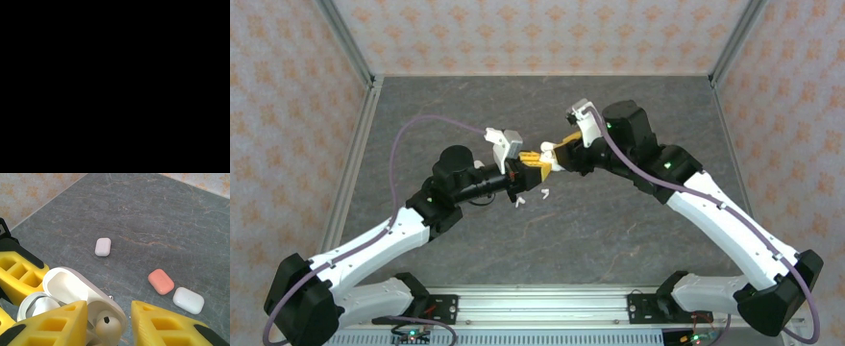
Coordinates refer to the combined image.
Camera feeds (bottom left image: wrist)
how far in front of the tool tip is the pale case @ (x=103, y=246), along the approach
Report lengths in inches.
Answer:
13.5 in
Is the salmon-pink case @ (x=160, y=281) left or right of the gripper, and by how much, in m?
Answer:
right 0.124 m
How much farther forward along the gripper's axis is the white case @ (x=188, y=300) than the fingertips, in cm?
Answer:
18.4 cm
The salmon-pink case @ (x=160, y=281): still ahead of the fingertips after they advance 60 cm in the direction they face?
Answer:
no
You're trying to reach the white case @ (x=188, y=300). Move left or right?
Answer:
right
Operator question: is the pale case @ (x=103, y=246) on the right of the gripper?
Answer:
no
